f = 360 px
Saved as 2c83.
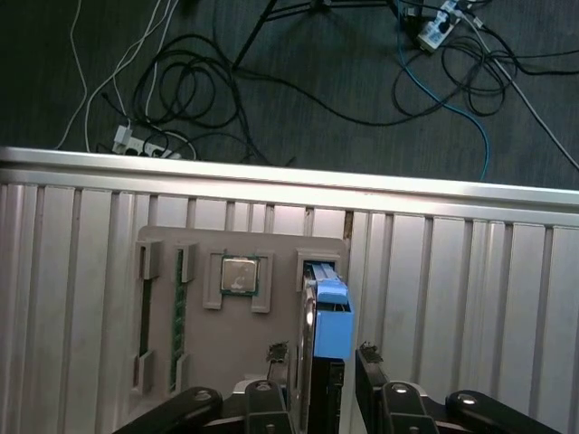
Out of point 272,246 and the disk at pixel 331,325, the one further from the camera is point 272,246.
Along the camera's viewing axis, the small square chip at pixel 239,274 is 13.4 inches out.
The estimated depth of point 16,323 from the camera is 14.5 inches.
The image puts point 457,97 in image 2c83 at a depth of 45.9 inches.
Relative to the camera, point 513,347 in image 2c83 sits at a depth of 13.9 inches.
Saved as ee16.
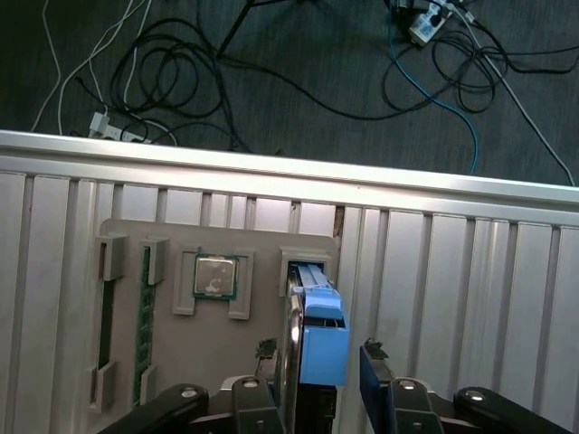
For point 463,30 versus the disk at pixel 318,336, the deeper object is point 463,30.
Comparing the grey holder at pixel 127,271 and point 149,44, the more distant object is point 149,44.
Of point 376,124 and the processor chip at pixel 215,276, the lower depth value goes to the processor chip at pixel 215,276.
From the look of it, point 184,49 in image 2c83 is 47.6 inches from the camera.
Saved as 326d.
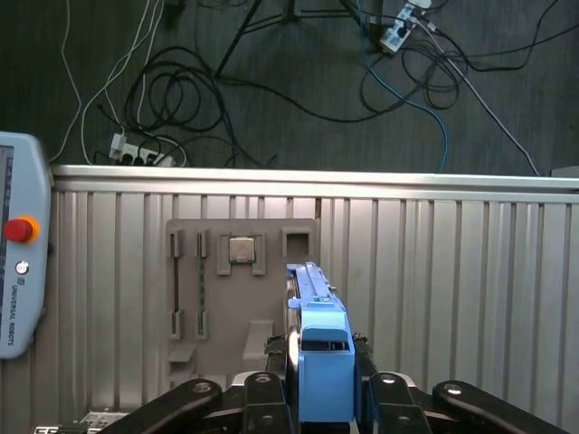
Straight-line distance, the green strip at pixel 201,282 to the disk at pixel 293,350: 14.3 inches.
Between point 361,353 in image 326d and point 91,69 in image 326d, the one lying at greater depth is point 91,69 in image 326d.
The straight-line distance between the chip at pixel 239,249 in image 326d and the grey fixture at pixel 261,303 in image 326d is 3.2 inches.
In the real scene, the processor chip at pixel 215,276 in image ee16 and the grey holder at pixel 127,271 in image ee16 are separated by 3.1 inches, point to point.
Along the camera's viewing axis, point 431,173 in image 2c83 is 46.2 inches out.
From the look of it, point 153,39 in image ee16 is 45.2 inches from the camera.
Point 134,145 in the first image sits 46.9 inches from the camera.
